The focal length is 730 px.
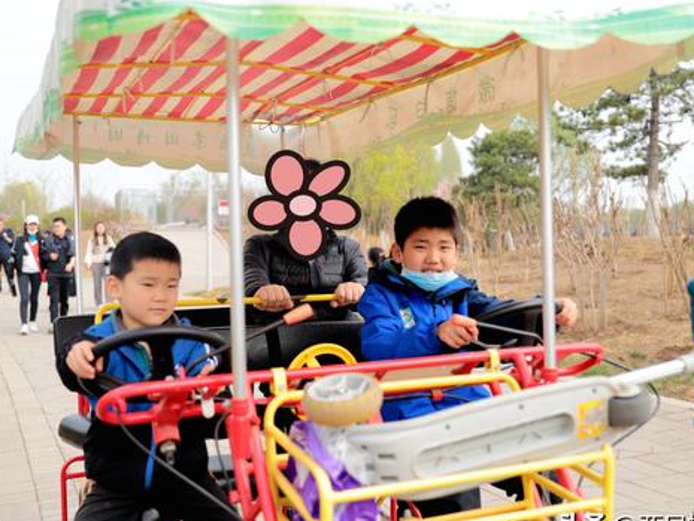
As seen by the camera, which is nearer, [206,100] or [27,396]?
[206,100]

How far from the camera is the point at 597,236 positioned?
32.0 feet

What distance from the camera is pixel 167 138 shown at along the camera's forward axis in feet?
15.7

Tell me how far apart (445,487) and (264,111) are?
332cm

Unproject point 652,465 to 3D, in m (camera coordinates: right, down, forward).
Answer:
(1.90, 1.27, 4.58)

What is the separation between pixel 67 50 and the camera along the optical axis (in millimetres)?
1796

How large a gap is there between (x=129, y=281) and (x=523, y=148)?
24.6m

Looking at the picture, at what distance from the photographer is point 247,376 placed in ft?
6.52

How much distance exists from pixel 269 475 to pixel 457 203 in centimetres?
1478

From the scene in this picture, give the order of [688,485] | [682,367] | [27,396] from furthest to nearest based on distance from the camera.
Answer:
[27,396] → [688,485] → [682,367]

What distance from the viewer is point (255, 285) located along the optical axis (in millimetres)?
3622

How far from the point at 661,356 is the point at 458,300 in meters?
5.82

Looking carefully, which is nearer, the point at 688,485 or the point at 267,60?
the point at 267,60

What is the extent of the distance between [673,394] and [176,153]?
15.3 feet

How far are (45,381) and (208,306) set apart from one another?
4803mm

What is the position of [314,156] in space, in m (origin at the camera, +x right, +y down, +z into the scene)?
(-0.22, -0.70, 4.89)

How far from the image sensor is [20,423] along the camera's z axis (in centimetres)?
598

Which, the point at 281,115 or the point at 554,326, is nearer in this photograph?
the point at 554,326

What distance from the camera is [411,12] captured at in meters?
1.78

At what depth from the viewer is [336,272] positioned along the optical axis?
386 centimetres

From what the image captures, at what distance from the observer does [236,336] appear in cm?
197

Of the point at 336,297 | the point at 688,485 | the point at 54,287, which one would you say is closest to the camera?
the point at 336,297

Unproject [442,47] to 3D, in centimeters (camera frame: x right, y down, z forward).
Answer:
(40, -89, 303)
